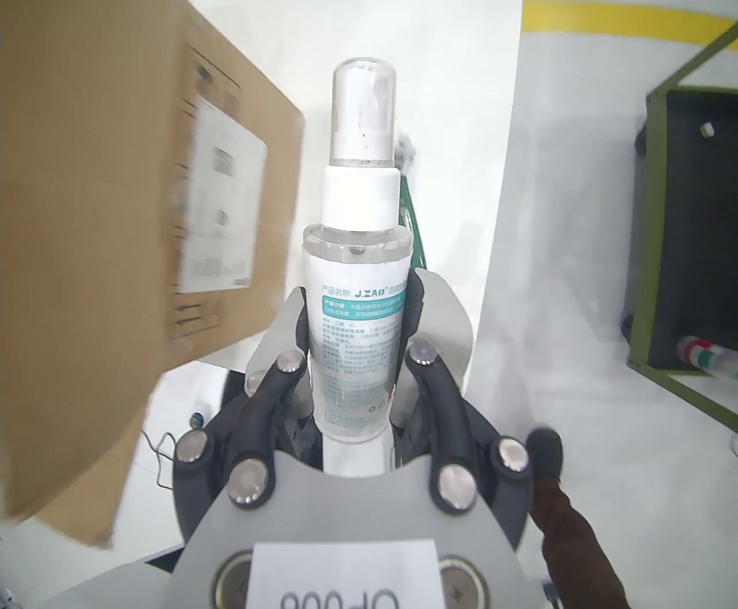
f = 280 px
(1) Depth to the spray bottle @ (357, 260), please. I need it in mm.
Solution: About 91 millimeters.
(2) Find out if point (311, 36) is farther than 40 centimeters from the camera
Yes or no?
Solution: No.
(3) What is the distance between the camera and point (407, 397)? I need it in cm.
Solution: About 8.6 centimeters.
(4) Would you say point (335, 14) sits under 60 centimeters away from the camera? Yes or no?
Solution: Yes.
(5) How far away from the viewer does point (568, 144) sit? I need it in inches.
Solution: About 28.2 inches.
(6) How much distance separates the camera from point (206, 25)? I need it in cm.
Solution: About 16.0 centimeters.
